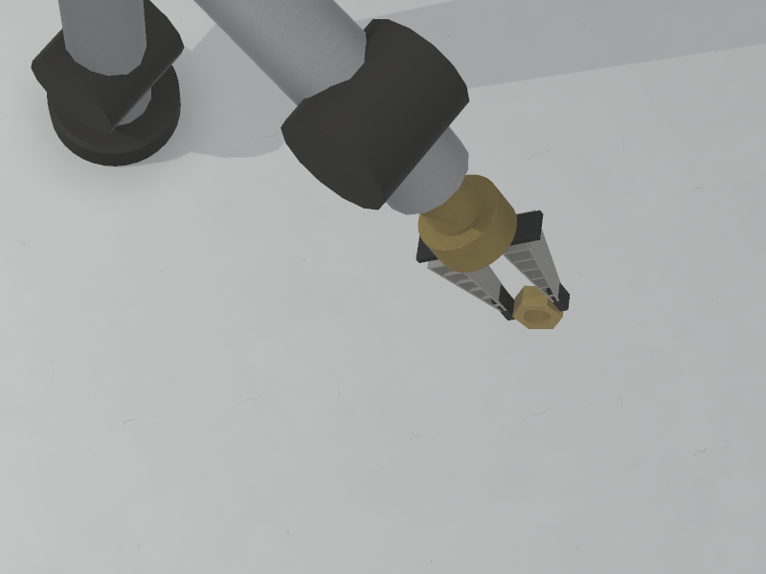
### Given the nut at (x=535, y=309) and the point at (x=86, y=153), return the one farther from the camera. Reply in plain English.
It would be the point at (x=86, y=153).

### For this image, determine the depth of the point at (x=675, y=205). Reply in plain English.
It's about 1.89 metres away.

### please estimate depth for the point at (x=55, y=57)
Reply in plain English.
The camera is 1.76 metres from the point at (x=55, y=57).

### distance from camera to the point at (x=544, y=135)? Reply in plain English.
Close to 1.91 metres.

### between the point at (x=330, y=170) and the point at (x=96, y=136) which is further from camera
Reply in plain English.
Probably the point at (x=96, y=136).

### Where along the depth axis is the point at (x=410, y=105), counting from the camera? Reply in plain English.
Maybe 1.41 metres.

